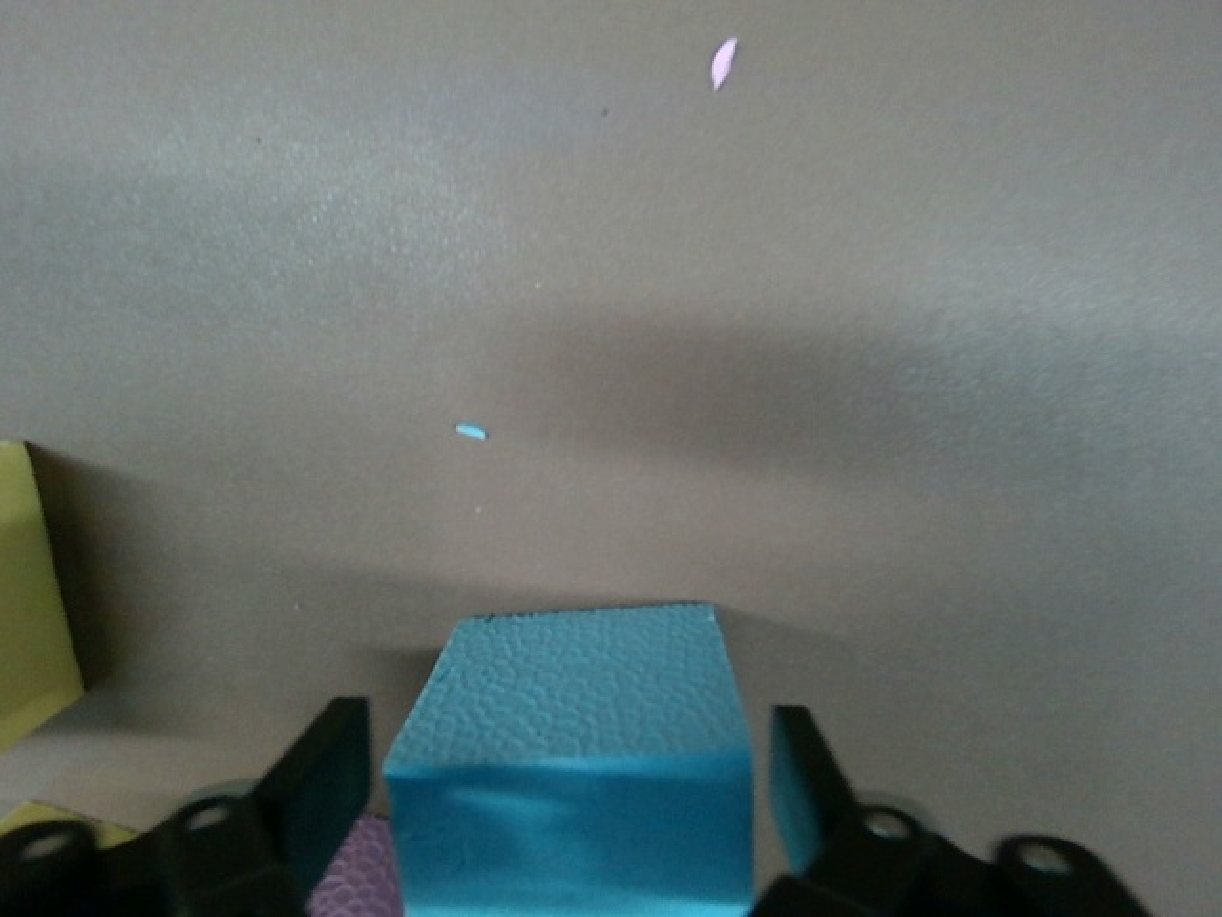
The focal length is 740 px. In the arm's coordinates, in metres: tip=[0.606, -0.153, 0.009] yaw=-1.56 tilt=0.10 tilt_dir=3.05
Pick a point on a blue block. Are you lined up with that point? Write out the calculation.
Blue block: pixel (566, 768)
Spot straight below the gripper: (570, 746)
Error right in the picture ≈ 0.003 m
Error up in the picture ≈ 0.023 m (as if seen from straight overhead; perspective puts the point's pixel below the landing spot)
Picture right, in the arm's axes = (cos(yaw), sin(yaw)) = (cos(-1.56), sin(-1.56)) = (0.011, -1.000)
Picture up, in the arm's axes = (-sin(yaw), cos(yaw)) = (1.000, 0.011)
Move = error right · picture right + error up · picture up = 0.003 · (0.011, -1.000) + 0.023 · (1.000, 0.011) = (0.023, -0.003) m
Target = tip + move = (0.606, -0.153) + (0.023, -0.003) = (0.629, -0.156) m
Distance to move = √(0.023² + (-0.003)²) = 0.023 m
Lined up (within 0.02 m)? 0.023 ≥ 0.02, so no
